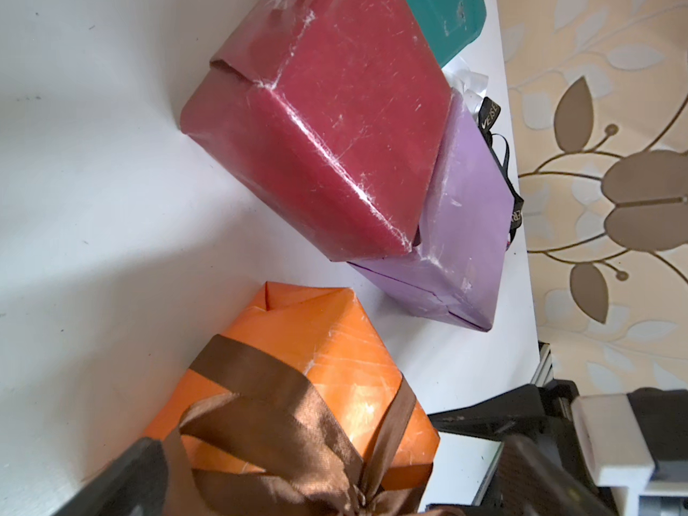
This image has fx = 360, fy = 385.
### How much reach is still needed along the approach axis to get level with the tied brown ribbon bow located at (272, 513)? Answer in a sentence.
Moving straight along its axis, the tool tip reaches the level of the tied brown ribbon bow located at (272, 513) after 1.8 cm.

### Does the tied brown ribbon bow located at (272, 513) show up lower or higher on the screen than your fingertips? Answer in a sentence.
The tied brown ribbon bow located at (272, 513) is lower in the image.

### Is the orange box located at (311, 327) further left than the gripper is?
Yep

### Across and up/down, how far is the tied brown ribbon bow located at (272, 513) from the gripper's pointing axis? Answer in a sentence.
The alignment correction needed for the tied brown ribbon bow located at (272, 513) in the gripper's own frame is 2.3 cm left and 5.7 cm down.

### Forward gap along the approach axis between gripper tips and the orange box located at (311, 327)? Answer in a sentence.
The along-axis distance from the fingertips to the orange box located at (311, 327) works out to 7.4 cm.

